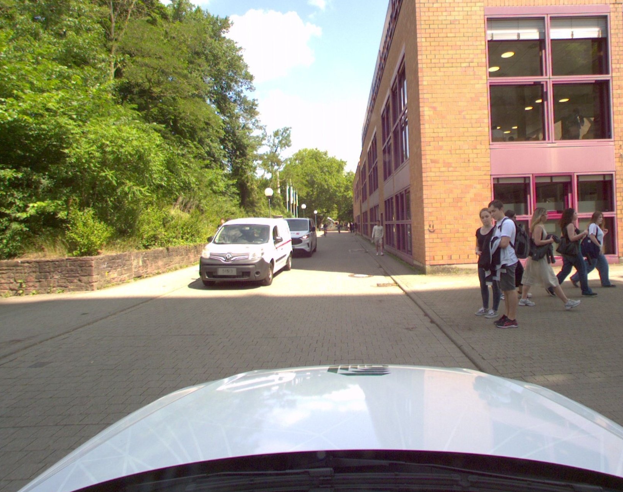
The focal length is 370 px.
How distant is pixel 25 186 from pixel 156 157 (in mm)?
3297

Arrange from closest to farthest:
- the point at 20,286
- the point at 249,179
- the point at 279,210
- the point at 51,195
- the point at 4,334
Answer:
the point at 4,334, the point at 20,286, the point at 51,195, the point at 249,179, the point at 279,210

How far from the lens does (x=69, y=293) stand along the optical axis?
9.75m

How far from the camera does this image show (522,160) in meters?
10.1

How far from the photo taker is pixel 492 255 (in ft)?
16.6

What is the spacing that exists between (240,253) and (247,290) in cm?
94

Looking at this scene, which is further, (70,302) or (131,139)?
(131,139)

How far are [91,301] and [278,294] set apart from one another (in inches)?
153

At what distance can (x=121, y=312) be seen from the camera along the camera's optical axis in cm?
745

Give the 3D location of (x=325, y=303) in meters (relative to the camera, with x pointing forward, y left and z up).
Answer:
(7.64, -0.34, -1.14)

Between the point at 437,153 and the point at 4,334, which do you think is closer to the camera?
the point at 4,334

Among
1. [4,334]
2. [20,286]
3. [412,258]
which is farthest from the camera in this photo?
[412,258]

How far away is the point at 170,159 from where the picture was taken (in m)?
15.0

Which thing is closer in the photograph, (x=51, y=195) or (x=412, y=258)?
(x=51, y=195)

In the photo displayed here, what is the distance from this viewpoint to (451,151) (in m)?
10.3

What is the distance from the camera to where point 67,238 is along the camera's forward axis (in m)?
9.94

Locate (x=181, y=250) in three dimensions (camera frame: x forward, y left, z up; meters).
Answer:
(14.52, 4.73, -0.12)

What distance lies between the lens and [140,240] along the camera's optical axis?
1219 centimetres

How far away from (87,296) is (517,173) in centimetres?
1149

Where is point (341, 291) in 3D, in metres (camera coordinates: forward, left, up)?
(8.95, -0.77, -1.07)

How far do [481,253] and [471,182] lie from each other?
5.97 meters

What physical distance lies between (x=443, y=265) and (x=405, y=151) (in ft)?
17.9

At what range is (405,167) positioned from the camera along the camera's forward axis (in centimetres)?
1290
